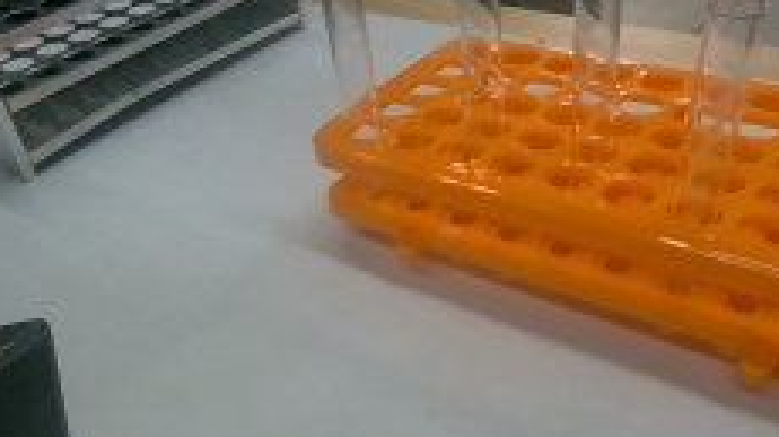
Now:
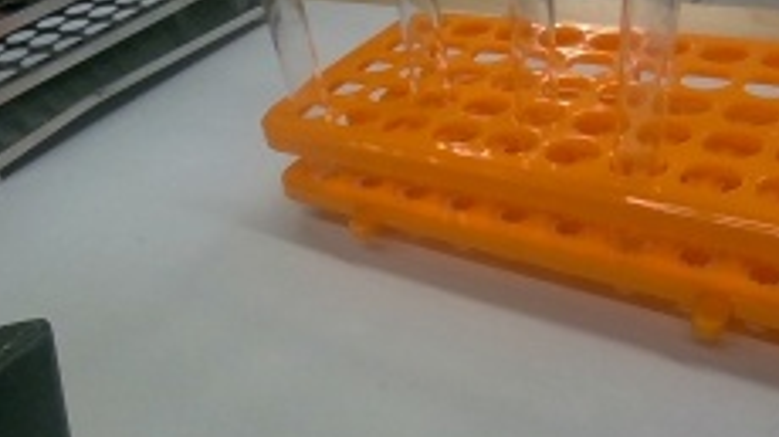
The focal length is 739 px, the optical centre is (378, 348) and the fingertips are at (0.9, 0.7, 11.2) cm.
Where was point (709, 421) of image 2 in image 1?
out of view
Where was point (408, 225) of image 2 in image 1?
[452, 250]
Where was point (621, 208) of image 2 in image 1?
[674, 252]
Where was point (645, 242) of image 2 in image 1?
[692, 285]
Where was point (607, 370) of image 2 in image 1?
[651, 409]
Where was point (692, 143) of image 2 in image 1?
[747, 193]
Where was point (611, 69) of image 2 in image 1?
[664, 110]
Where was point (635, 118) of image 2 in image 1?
[692, 163]
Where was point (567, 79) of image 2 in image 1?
[621, 117]
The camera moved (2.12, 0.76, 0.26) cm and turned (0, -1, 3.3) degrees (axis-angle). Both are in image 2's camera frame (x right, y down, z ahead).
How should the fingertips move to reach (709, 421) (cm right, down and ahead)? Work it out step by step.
In image 1: out of view, so can't triangulate
Depth by eye: about 21.8 cm
Right of the camera = (x - centre x) * depth / focal length = (709 - 378) * 21.8 / 739 = 9.8 cm
Down from the camera = (y - centre y) * depth / focal length = (421 - 348) * 21.8 / 739 = 2.2 cm
From the fingertips = (right, down, depth) - fingertips = (9.8, 2.2, 21.8) - (0.9, 0.7, 11.2) = (8.9, 1.5, 10.6) cm
Between the fingers? no
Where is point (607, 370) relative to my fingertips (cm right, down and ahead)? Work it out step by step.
In image 1: (651, 409)
Lens distortion: small
With the camera's turn undone = (651, 409) rotated by (0, 1, -3.3) degrees = (669, 393)
Parallax in x = 669 - 607 = 62 px
Pixels from centre = 669 - 378 = 291 px
Depth = (focal length * move right - pixels from centre * move ahead) / parallax = (739 * 2.12 - 291 * 0.26) / 62 = (1566.68 - 75.66) / 62 = 1491.02 / 62 = 24.0 cm
Right of the camera = (x - centre x) * depth / focal length = (607 - 378) * 24.0 / 739 = 7.4 cm
Down from the camera = (y - centre y) * depth / focal length = (370 - 348) * 24.0 / 739 = 0.7 cm
From the fingertips = (right, down, depth) - fingertips = (7.4, 0.7, 24.0) - (0.9, 0.7, 11.2) = (6.5, 0.0, 12.8) cm
Between the fingers? no
